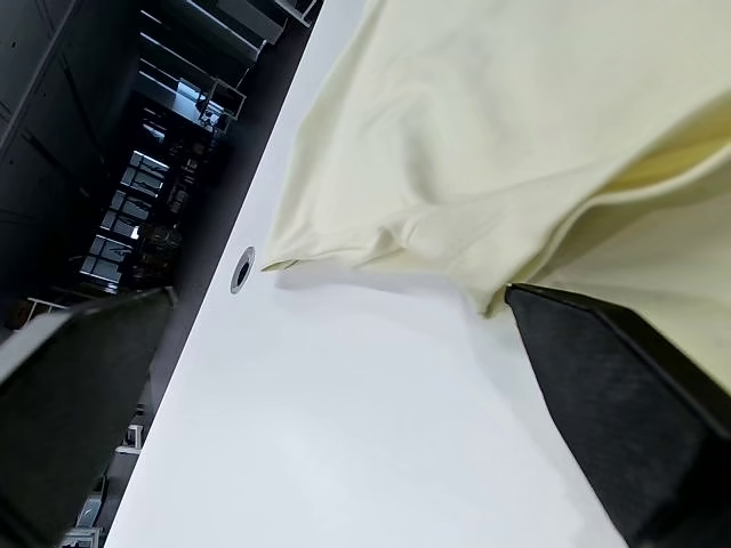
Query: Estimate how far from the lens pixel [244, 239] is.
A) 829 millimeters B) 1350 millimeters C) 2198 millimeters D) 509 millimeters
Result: D
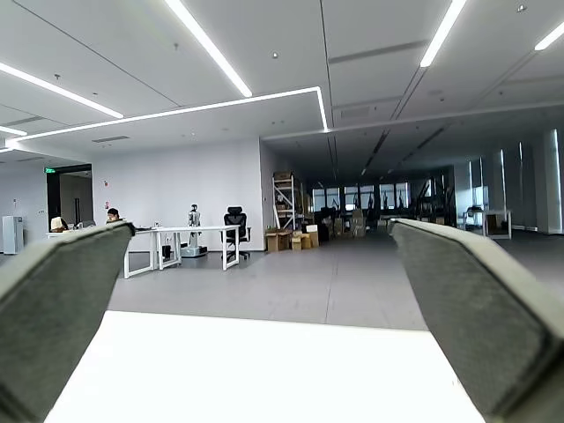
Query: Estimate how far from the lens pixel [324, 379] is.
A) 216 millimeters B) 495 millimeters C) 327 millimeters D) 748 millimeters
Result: C
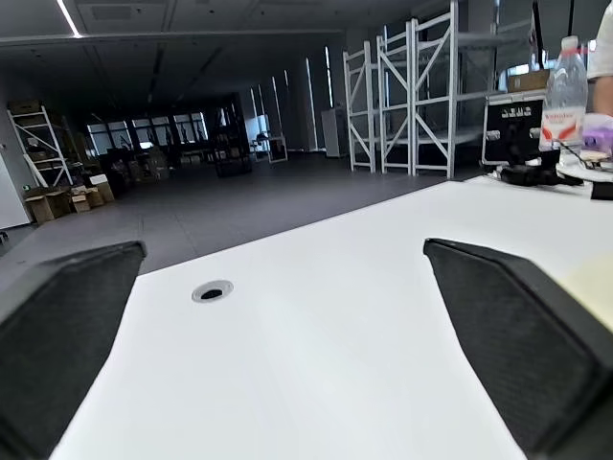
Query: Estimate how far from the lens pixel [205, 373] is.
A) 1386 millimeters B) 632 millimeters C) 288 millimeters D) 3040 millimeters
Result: C
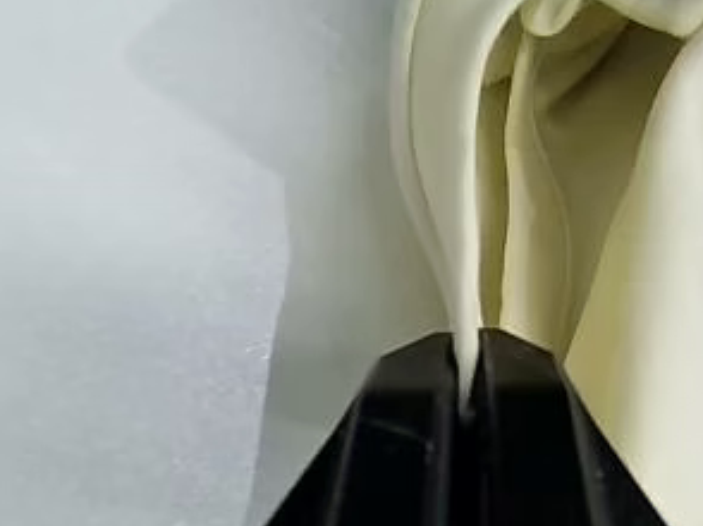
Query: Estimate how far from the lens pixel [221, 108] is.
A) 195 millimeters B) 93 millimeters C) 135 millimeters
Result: C
